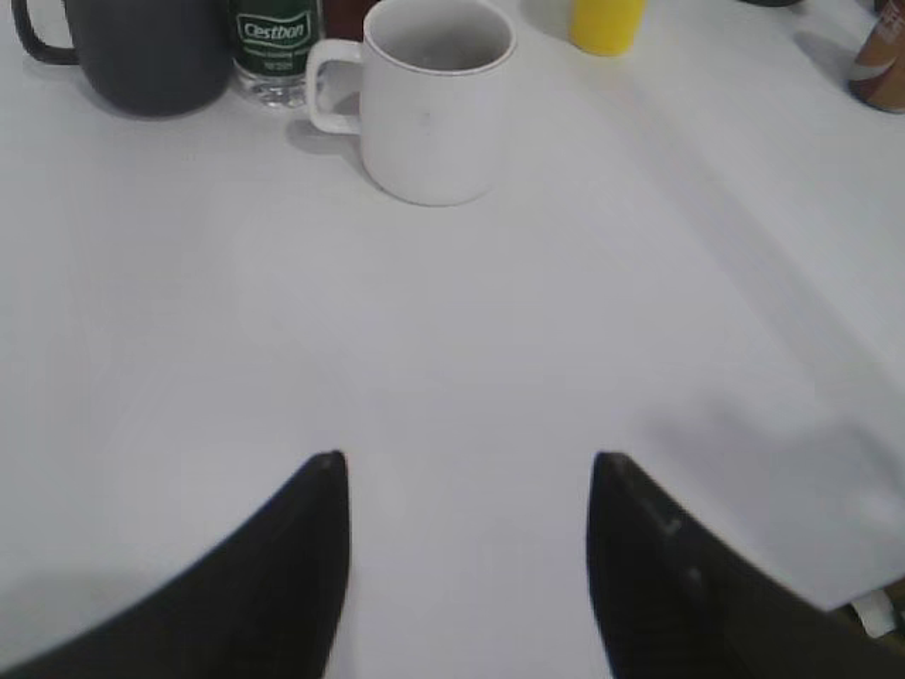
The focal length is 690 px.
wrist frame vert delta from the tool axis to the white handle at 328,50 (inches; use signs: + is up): 2.8
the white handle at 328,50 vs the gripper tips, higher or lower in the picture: higher
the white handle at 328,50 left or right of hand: left
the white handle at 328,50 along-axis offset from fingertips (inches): 11.7
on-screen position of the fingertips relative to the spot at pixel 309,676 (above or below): above
